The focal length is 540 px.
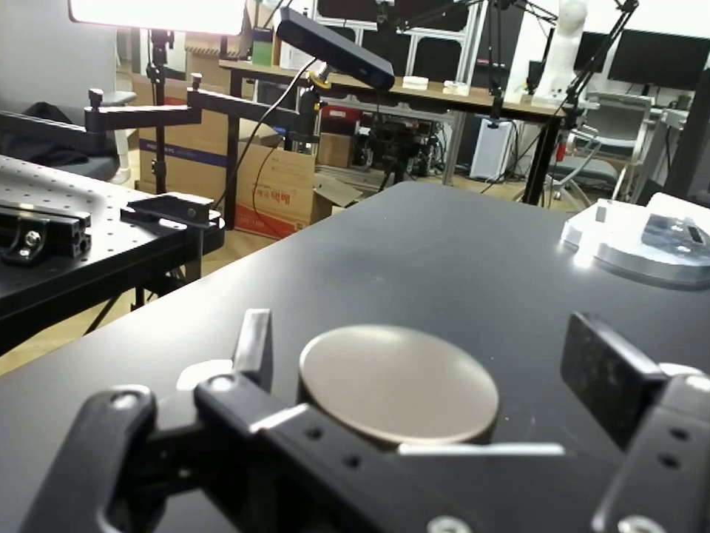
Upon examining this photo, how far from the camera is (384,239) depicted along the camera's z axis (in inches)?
24.03

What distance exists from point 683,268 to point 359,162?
388.9cm

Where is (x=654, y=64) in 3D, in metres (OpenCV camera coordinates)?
(2.362, -1.606, 4.484)

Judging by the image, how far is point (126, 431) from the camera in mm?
94

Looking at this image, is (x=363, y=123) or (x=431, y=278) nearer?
(x=431, y=278)

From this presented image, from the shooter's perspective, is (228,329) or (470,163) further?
(470,163)

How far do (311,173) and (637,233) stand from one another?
203.8 cm

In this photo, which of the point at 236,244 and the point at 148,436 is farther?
the point at 236,244

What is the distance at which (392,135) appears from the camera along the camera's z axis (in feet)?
13.692

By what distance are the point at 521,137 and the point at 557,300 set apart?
4113 mm

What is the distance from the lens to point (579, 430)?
0.337 m

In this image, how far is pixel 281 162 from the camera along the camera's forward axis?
104.41 inches

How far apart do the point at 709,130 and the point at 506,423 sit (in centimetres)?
190.4

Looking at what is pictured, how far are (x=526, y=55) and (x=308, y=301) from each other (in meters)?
3.686

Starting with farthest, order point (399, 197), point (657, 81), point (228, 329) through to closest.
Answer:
1. point (657, 81)
2. point (399, 197)
3. point (228, 329)

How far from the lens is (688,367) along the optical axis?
43.6 cm

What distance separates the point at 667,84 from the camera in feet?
14.781

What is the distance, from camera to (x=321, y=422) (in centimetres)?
9.4

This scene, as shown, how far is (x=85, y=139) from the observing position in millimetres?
656

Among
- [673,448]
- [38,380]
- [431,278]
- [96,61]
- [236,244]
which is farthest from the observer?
[236,244]

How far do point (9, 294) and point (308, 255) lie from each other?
0.852ft

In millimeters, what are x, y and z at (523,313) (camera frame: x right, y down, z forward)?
(145, 41, 481)

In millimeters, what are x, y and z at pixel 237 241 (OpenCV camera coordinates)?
(-589, -124, 2683)
